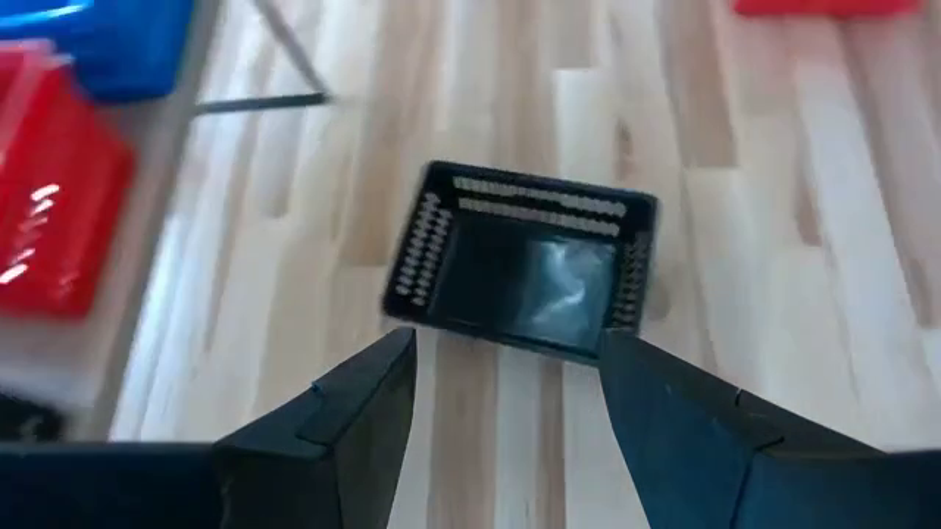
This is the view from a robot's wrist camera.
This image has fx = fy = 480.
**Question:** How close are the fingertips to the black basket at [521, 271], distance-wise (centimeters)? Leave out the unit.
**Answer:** 24.3

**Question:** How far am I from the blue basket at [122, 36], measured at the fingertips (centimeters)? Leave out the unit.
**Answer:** 26.8

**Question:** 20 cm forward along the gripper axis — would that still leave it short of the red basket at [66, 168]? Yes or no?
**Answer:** no

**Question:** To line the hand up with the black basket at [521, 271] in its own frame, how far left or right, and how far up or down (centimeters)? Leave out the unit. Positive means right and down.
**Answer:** (2.4, 6.6)

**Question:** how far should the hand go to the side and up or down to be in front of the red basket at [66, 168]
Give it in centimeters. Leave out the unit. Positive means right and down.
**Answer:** (-19.6, -2.5)

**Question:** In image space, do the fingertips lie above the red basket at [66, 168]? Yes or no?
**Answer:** no

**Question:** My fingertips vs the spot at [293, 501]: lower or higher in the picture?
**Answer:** higher

